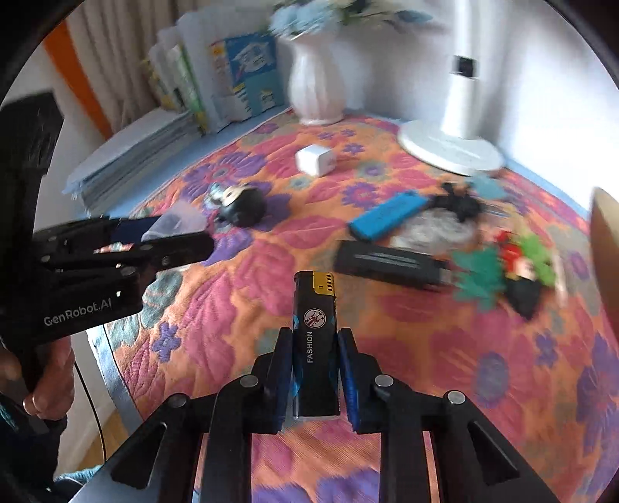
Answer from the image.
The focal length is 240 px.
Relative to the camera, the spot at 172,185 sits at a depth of 0.270 m.
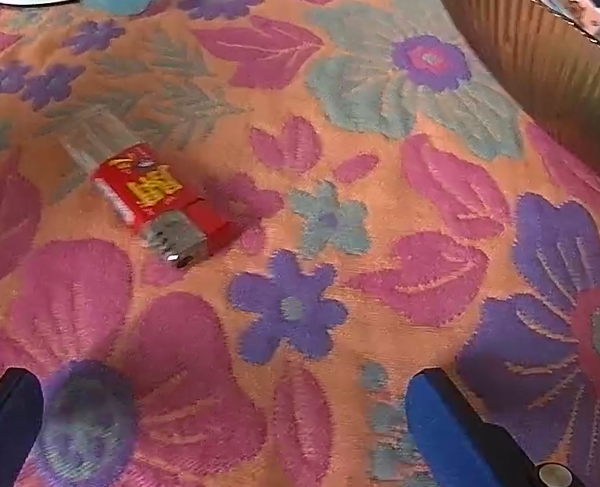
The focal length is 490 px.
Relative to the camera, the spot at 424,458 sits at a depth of 0.103 m.
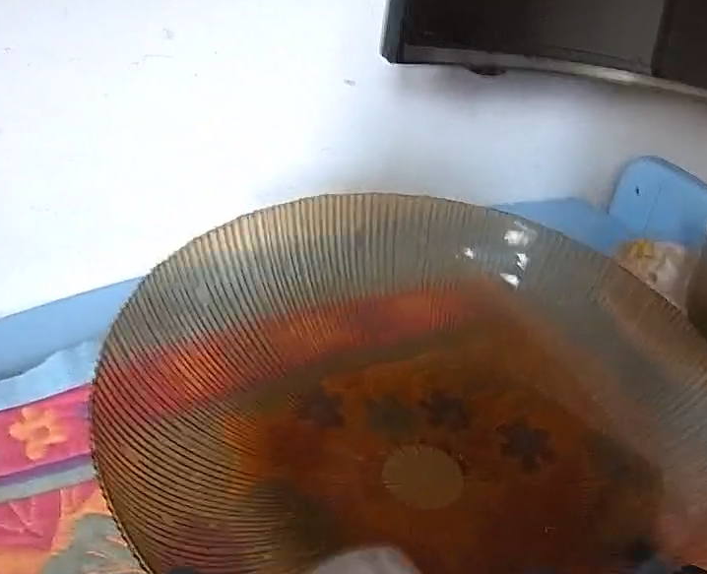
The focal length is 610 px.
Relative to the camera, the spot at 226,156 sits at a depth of 0.371 m.
